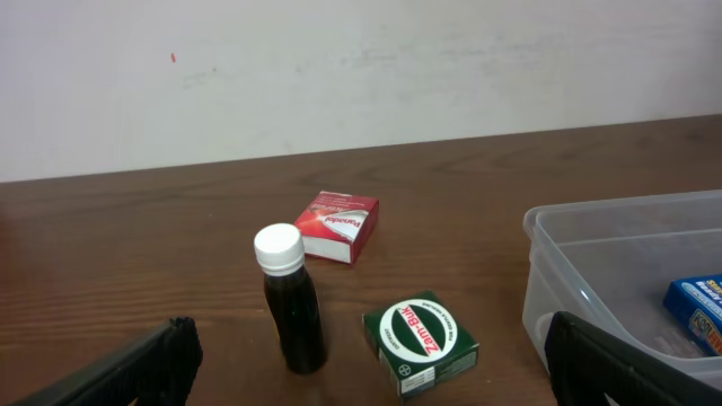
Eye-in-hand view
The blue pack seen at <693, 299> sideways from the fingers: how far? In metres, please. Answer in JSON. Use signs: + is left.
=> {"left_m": -0.238}
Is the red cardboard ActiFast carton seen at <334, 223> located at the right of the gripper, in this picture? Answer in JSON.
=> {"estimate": false}
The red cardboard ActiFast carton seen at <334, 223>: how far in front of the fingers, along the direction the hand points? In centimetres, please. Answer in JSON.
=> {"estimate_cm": 25.4}
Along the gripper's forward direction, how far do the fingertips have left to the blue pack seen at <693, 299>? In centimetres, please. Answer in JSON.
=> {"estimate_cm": 13.5}
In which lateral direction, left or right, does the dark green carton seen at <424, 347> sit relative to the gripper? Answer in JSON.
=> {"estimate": "right"}
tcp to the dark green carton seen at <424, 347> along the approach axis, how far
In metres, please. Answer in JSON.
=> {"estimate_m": 0.111}
